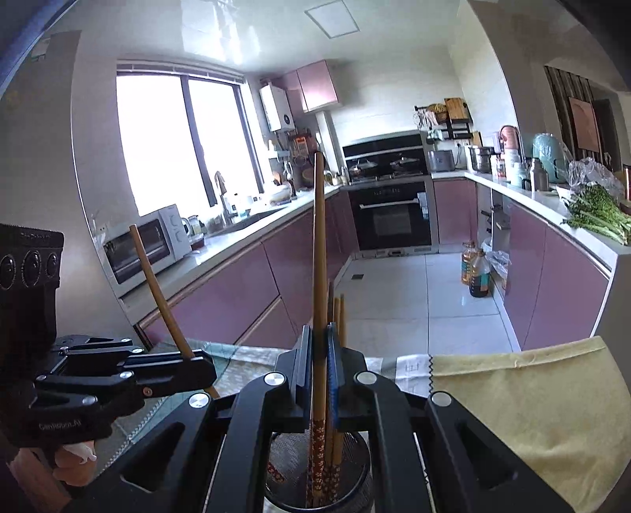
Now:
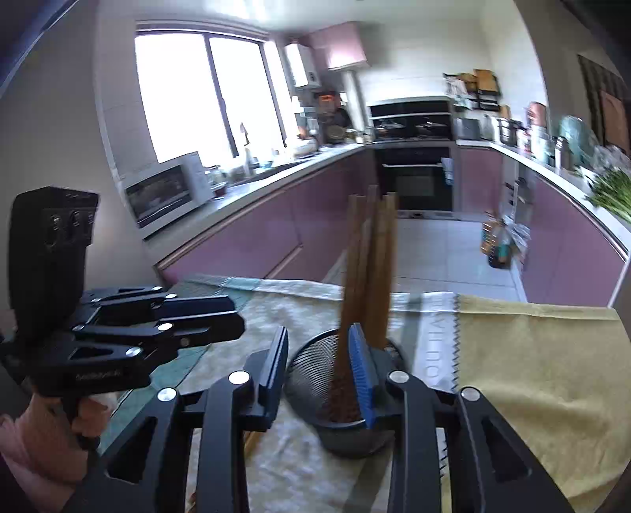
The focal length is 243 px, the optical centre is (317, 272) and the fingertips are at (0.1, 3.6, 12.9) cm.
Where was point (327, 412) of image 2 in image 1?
[302, 501]
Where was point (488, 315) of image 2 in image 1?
[463, 374]
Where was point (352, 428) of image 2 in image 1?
[329, 508]
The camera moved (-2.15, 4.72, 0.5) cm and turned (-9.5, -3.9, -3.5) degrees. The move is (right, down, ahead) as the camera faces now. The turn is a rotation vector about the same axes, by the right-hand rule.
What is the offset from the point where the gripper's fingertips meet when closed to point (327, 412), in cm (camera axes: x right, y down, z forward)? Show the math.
Match in image 1: (302, 501)
Lens distortion: too large to triangulate
Estimated depth ≈ 18.0 cm
Right of the camera ≈ 0.9 cm
Down from the camera ≈ 11.8 cm
From the fingertips = (right, down, depth) - fingertips = (0.9, 11.8, 18.0) - (0.1, 3.6, 12.9) = (0.8, 8.2, 5.1) cm
Would the fingertips close on that exact spot? no
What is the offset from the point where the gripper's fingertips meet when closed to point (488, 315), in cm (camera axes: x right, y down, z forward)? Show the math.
Match in image 1: (463, 374)
Lens distortion: too large to triangulate
Estimated depth ≈ 26.0 cm
Right of the camera ≈ 22.7 cm
Down from the camera ≈ 5.6 cm
From the fingertips = (right, down, depth) - fingertips = (22.7, 5.6, 26.0) - (0.1, 3.6, 12.9) = (22.6, 2.0, 13.1) cm
Would the fingertips close on that exact spot? no
